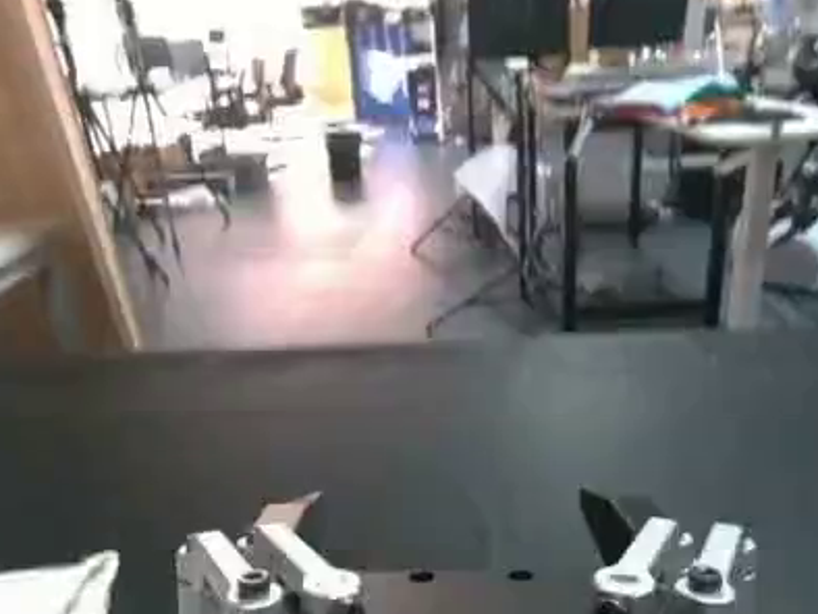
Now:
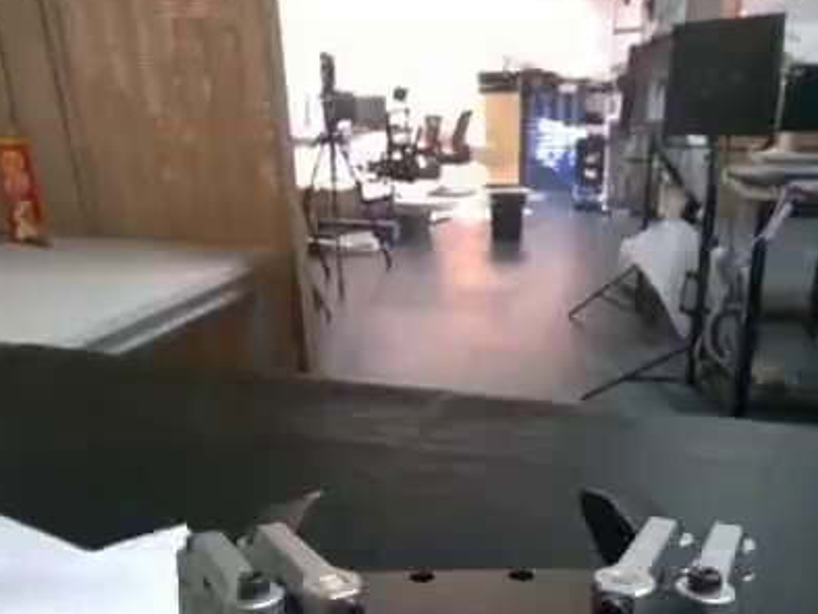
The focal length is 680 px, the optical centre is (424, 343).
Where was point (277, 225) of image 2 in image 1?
[65, 190]
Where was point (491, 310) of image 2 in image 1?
[335, 253]
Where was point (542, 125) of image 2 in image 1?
[372, 58]
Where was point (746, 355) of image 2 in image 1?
[569, 267]
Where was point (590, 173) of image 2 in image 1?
[424, 103]
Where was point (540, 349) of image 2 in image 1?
[386, 286]
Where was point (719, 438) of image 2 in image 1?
[470, 355]
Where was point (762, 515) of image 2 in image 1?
[493, 419]
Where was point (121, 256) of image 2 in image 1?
out of view
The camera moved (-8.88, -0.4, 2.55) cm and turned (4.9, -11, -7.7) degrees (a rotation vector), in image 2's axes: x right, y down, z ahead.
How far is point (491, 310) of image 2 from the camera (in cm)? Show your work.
Match in image 1: (335, 253)
Lens distortion: small
Corrected for the turn = (335, 253) rotated by (-4.9, 11, 7.7) degrees = (475, 310)
Parallax in x = 475 - 491 = -16 px
Pixels from centre = 475 - 424 = 51 px
Depth = (focal length × move right - pixels from centre × move ahead) / parallax = (680 × (-8.88) - 51 × 2.55) / (-16) = (-6038.4 - 130.05) / (-16) = -6168.45 / (-16) = 385.5 cm
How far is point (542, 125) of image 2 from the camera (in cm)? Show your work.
Match in image 1: (372, 58)
Lens distortion: small
Corrected for the turn = (372, 58) rotated by (-4.9, 11, 7.7) degrees = (536, 126)
Parallax in x = 536 - 542 = -6 px, too small to triangulate
Depth by eye ≈ 649.4 cm
